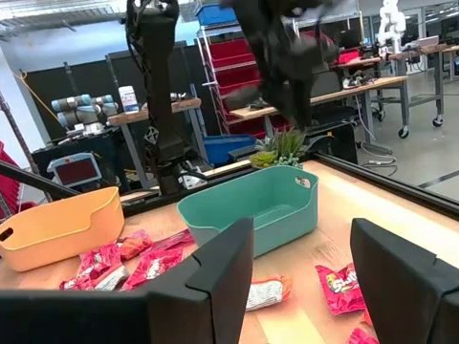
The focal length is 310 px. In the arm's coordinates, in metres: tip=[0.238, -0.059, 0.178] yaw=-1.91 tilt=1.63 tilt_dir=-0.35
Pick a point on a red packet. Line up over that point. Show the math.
Red packet: at (338, 282)
Where the gripper would land: below the image
Error right in the image ≈ 0.019 m
Error up in the image ≈ 0.188 m
Image right, in the arm's axes = (cos(yaw), sin(yaw)) = (cos(-1.91), sin(-1.91)) = (-0.333, -0.943)
Image up, in the arm's axes = (-sin(yaw), cos(yaw)) = (0.943, -0.333)
Move = error right × image right + error up × image up = 0.019 × (-0.333, -0.943) + 0.188 × (0.943, -0.333) = (0.171, -0.081) m
Goal = tip + move = (0.238, -0.059) + (0.171, -0.081) = (0.409, -0.140) m
Distance to move = √(0.171² + (-0.081)²) = 0.189 m
Already lined up (within 0.02 m)? 0.189 ≥ 0.02, so no
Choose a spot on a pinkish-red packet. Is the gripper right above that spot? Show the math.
Pinkish-red packet: at (157, 261)
Where the gripper would land: below the image
Error right in the image ≈ -0.238 m
Error up in the image ≈ 0.317 m
Image right, in the arm's axes = (cos(yaw), sin(yaw)) = (cos(-1.91), sin(-1.91)) = (-0.333, -0.943)
Image up, in the arm's axes = (-sin(yaw), cos(yaw)) = (0.943, -0.333)
Move = error right × image right + error up × image up = -0.238 × (-0.333, -0.943) + 0.317 × (0.943, -0.333) = (0.378, 0.119) m
Goal = tip + move = (0.238, -0.059) + (0.378, 0.119) = (0.616, 0.060) m
Distance to move = √(0.378² + 0.119²) = 0.396 m
Lined up (within 0.02 m)? 0.396 ≥ 0.02, so no
